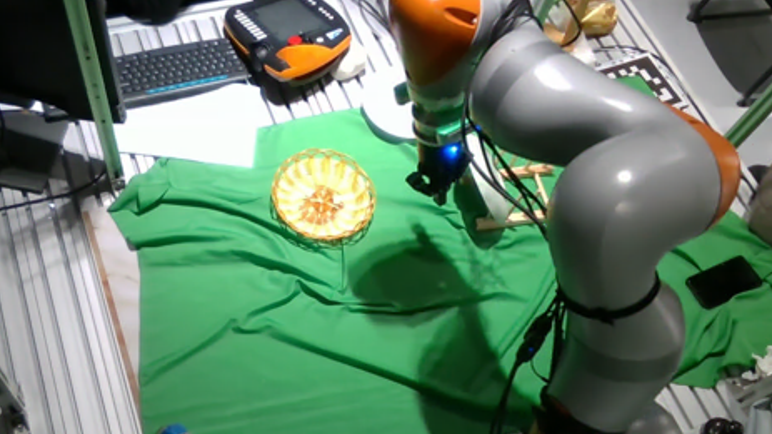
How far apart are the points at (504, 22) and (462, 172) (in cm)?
31.0
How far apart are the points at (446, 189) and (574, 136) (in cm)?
45.4
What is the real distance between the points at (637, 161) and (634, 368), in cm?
24.7
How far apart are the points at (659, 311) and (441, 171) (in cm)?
50.6
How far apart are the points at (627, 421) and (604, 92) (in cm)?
38.5
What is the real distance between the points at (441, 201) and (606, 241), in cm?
58.1
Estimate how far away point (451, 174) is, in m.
1.274
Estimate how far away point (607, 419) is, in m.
0.902
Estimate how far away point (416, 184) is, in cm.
125.3
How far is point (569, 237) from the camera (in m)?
0.781
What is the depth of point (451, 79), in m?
1.061
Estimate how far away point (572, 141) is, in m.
0.874
